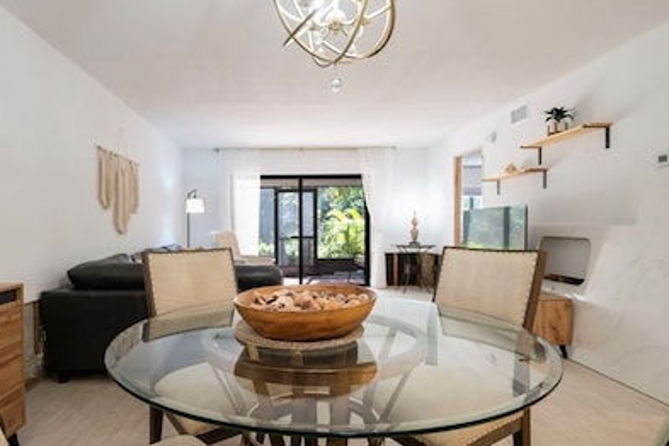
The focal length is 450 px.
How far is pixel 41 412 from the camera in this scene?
248 cm

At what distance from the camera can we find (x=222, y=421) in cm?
101

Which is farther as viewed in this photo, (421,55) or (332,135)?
(332,135)

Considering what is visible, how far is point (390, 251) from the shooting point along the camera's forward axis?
8.10 meters

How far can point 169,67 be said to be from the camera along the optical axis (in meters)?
3.52

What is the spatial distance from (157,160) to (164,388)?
218 inches

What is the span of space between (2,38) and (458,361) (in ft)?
9.75

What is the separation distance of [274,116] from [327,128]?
3.55ft

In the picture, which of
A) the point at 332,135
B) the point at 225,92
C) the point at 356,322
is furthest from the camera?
the point at 332,135

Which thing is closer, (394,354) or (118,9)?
(394,354)

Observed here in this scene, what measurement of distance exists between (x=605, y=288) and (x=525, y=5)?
86.5 inches

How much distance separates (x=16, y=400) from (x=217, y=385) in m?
1.55

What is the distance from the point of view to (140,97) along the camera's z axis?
4.44 meters

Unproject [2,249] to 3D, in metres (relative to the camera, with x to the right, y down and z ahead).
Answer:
(-2.01, 0.17, 2.46)

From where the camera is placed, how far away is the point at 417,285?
817 centimetres

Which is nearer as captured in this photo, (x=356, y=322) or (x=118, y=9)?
(x=356, y=322)

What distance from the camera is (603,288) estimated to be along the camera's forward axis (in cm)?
389

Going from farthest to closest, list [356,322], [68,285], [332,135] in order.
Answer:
[332,135], [68,285], [356,322]

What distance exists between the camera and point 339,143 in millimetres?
7758

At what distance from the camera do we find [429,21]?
2949 millimetres

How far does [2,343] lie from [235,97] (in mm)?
3253

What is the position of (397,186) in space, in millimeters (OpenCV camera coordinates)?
(1021, -691, 8325)

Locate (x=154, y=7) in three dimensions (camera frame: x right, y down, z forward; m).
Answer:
(-1.09, -1.30, 2.46)
